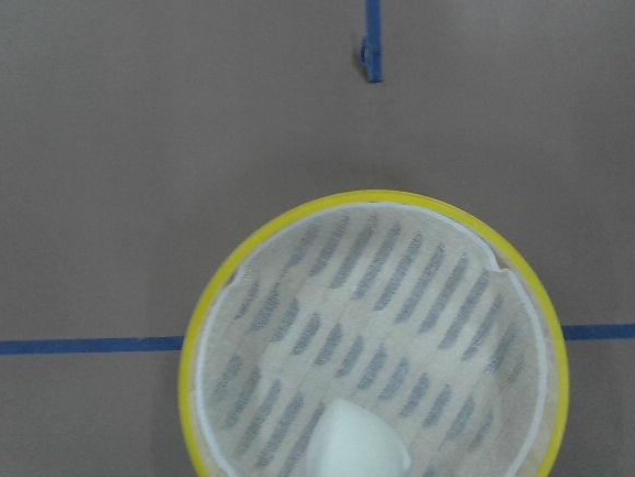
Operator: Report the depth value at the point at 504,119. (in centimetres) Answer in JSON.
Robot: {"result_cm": 34.4}
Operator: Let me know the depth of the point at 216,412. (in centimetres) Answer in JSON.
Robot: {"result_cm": 32.6}
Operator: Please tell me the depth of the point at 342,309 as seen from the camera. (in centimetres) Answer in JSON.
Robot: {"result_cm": 32.6}
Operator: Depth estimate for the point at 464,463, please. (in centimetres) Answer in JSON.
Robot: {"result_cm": 32.0}
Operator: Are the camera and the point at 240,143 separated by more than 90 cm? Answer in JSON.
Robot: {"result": false}
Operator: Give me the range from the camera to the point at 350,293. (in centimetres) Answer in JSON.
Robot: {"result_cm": 32.6}
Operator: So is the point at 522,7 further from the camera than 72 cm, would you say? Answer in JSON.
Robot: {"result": false}
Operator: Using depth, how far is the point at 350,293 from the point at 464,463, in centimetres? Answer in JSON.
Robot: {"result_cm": 12.6}
